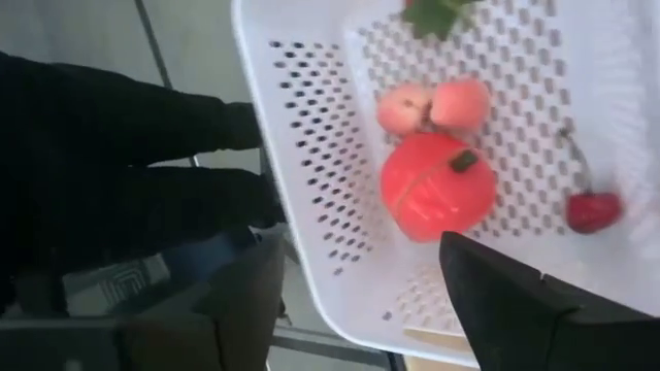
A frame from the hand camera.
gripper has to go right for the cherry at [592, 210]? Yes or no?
yes

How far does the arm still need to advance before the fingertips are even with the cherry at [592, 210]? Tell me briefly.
2.2 inches along the approach axis.

